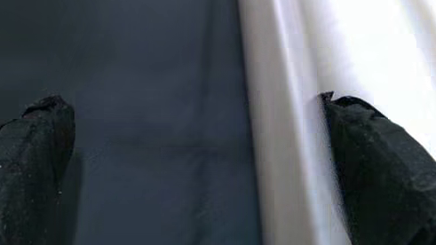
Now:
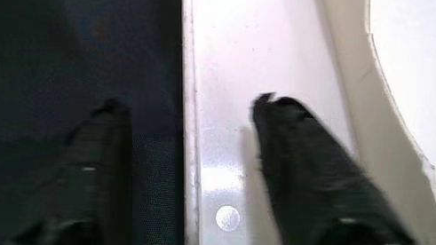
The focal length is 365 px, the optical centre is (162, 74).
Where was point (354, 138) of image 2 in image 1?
out of view
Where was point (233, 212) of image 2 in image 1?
out of view
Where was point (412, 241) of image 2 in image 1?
on the gripper
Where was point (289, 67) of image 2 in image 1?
out of view
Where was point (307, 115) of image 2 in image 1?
on the gripper
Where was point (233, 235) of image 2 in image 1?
out of view
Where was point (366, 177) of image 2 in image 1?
on the gripper
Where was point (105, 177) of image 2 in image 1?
on the gripper
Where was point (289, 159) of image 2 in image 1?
on the gripper
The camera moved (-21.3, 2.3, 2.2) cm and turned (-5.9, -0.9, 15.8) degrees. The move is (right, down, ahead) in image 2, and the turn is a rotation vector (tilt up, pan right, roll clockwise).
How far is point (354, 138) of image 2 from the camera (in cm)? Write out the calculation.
Same point in image 1: out of view, so can't triangulate
Depth by eye ≈ 14.9 cm
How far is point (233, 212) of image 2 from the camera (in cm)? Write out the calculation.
Same point in image 1: out of view, so can't triangulate
Depth by eye ≈ 12.2 cm
